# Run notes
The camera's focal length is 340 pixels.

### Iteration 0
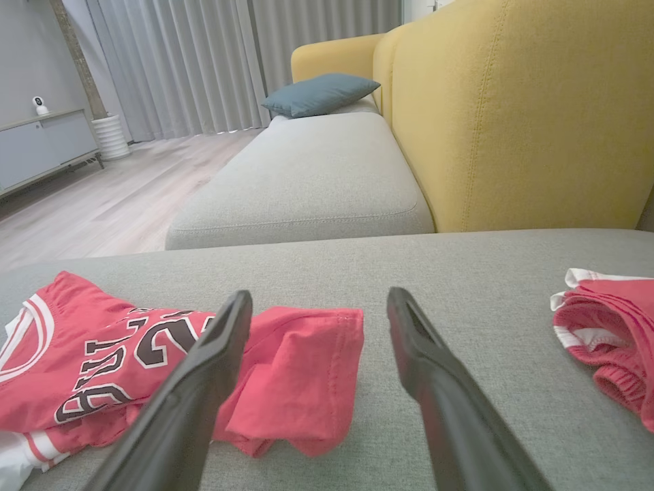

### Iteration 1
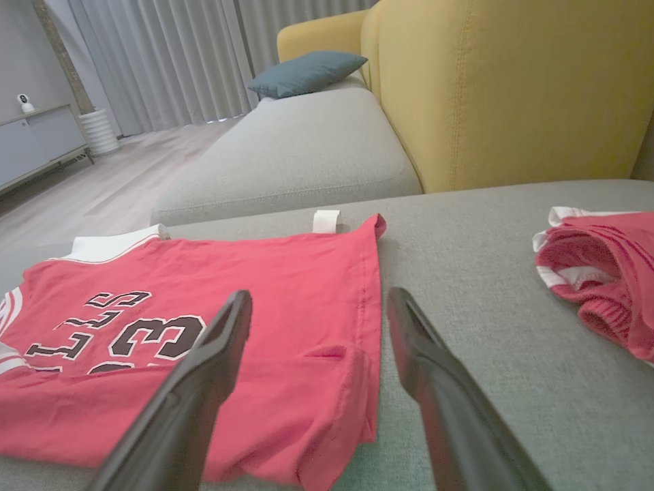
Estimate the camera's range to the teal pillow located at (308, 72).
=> around 159 cm
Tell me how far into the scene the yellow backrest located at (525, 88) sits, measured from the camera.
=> around 47 cm
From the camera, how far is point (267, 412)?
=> around 17 cm
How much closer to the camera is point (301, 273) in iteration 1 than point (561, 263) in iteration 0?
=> 7 cm
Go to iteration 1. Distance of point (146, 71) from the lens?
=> around 346 cm
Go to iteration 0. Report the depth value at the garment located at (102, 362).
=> around 25 cm
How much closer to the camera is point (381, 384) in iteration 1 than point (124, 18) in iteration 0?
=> 308 cm
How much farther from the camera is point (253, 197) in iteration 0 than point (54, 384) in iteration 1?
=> 50 cm
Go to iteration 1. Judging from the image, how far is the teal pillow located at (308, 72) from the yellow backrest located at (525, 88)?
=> around 130 cm
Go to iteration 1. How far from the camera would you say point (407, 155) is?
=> around 78 cm
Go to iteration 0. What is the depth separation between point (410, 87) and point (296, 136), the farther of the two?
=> around 20 cm
